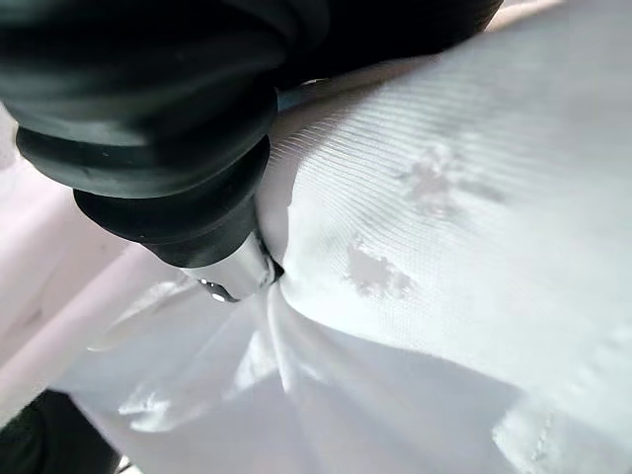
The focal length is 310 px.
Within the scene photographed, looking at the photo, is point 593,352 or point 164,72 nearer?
point 164,72

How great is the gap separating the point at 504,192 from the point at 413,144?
22 millimetres

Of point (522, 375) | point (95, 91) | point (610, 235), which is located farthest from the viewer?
point (522, 375)

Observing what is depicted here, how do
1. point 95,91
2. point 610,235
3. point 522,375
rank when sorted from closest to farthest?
point 95,91 → point 610,235 → point 522,375

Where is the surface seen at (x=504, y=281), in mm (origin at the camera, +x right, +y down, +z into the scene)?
(46, 7, 72)

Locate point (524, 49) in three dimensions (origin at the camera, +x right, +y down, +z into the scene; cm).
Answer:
(3.8, -3.5, 5.4)

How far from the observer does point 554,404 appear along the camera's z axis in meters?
0.081

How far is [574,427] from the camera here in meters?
0.081

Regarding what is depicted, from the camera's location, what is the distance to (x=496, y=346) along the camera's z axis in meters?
0.082

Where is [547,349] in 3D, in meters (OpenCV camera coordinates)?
(0.058, 0.023, 0.074)

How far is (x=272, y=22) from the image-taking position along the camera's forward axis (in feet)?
0.143

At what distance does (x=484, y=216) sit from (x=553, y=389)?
0.051 meters

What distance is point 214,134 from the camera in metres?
0.056

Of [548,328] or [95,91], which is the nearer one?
[95,91]

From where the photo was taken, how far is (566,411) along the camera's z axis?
0.080 m

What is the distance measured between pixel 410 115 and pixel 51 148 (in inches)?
2.91

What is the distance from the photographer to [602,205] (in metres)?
0.062

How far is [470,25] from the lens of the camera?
5.9 cm

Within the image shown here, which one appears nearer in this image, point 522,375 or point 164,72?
point 164,72

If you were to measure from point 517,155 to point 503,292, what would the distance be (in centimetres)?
3.2

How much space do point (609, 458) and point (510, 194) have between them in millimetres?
78

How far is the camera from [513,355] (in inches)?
3.16

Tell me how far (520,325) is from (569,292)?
1.3 cm
